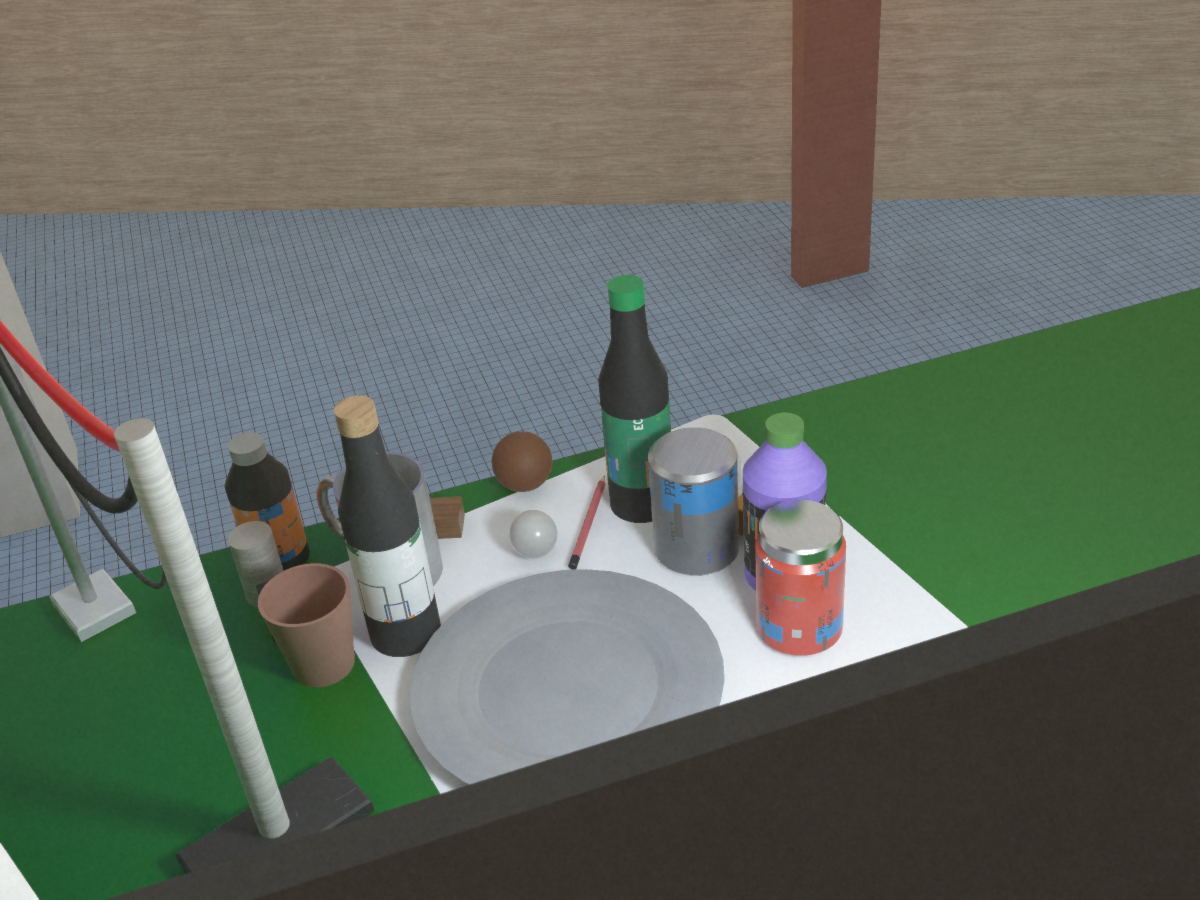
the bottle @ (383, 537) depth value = 1046 millimeters
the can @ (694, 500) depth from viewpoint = 1116 millimeters
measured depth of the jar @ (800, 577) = 1031 millimeters
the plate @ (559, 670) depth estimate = 1091 millimeters
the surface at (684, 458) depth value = 1125 millimeters
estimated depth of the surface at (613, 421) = 1173 millimeters
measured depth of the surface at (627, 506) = 1226 millimeters
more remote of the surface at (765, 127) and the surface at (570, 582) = the surface at (765, 127)
